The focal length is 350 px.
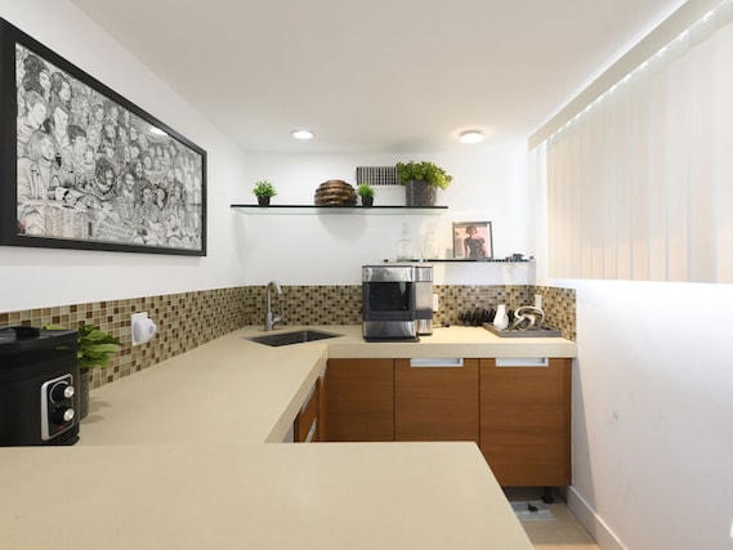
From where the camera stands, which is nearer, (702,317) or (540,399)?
(702,317)

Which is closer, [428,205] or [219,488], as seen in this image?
[219,488]

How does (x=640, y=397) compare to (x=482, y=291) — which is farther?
(x=482, y=291)

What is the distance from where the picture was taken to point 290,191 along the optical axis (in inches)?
103

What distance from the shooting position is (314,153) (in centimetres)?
260

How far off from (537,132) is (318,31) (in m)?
1.54

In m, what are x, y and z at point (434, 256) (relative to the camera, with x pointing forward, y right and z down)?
(2.53, 0.51, -0.13)

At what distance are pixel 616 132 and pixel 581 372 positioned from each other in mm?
1234

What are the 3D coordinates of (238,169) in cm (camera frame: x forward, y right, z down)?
(253, -90, -76)

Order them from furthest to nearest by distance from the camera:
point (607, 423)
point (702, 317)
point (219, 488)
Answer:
1. point (607, 423)
2. point (702, 317)
3. point (219, 488)

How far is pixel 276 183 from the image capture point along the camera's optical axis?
262 cm

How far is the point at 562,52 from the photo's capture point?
1374mm

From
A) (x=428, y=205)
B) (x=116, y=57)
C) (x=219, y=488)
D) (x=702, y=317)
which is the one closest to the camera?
(x=219, y=488)

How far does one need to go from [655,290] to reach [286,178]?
2.30 metres

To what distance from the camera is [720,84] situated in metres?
1.03

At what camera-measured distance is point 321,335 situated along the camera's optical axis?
2.40m

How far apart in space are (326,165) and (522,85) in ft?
4.68

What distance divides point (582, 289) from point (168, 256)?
2139 millimetres

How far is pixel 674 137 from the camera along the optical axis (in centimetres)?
120

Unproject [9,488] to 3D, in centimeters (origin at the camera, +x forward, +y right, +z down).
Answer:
(58, -57, 34)

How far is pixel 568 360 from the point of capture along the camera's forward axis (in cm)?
194

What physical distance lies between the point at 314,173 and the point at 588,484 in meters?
2.58

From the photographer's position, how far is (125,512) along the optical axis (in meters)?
0.51
